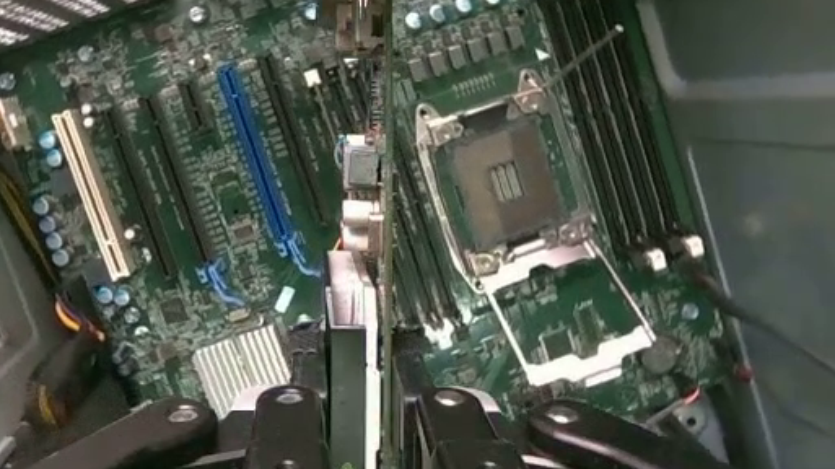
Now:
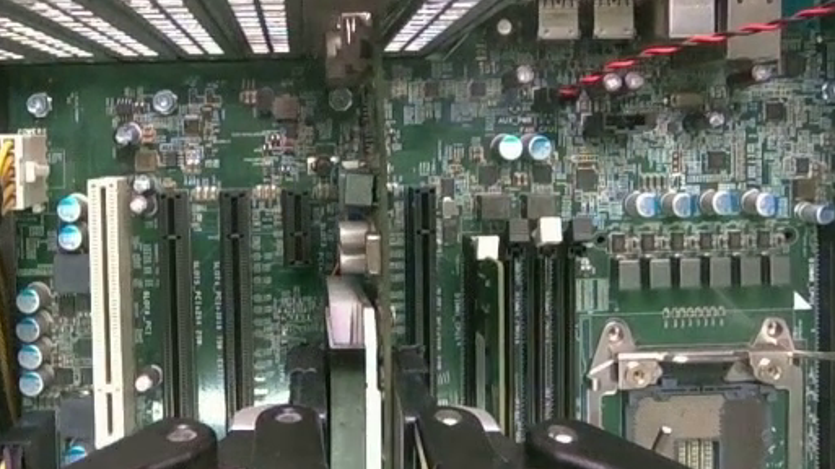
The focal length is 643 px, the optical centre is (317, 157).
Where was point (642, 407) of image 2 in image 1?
[456, 154]
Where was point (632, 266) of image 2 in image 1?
[418, 62]
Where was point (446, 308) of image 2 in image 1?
[309, 129]
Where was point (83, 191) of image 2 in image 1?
[52, 126]
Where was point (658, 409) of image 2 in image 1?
[468, 154]
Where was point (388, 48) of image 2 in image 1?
out of view
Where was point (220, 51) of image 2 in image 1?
[107, 8]
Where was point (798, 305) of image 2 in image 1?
[541, 56]
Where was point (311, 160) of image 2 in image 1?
[191, 61]
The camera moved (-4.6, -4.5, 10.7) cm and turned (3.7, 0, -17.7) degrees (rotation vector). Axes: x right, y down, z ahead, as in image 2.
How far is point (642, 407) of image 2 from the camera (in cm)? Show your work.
Match in image 1: (456, 154)
Lens distortion: small
With the camera's turn undone = (456, 154) rotated by (-3.7, 0, 17.7) degrees = (444, 238)
Shift in x = 444 - 642 = -198 px
Pixels from centre = 444 - 317 = 127 px
Depth = (focal length * move right - pixels from centre * move ahead) / shift = (643 * (-4.6) - 127 * 10.7) / (-198) = (-2957.8 - 1358.9) / (-198) = -4316.7 / (-198) = 21.8 cm
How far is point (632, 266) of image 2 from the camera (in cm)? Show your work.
Match in image 1: (418, 62)
Lens distortion: small
With the camera's turn undone = (418, 62) rotated by (-3.7, 0, 17.7) degrees = (435, 138)
Shift in x = 435 - 632 = -197 px
Pixels from centre = 435 - 317 = 118 px
Depth = (focal length * move right - pixels from centre * move ahead) / shift = (643 * (-4.6) - 118 * 10.7) / (-197) = (-2957.8 - 1262.6) / (-197) = -4220.4 / (-197) = 21.4 cm
